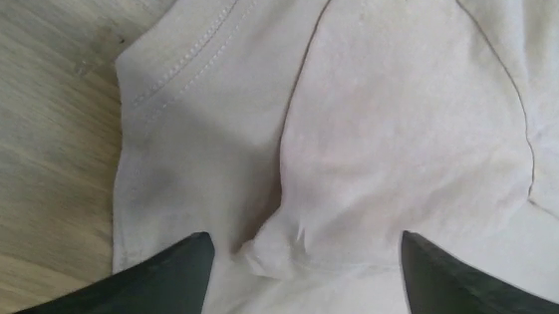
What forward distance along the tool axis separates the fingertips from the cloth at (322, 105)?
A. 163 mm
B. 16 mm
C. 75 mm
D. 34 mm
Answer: C.
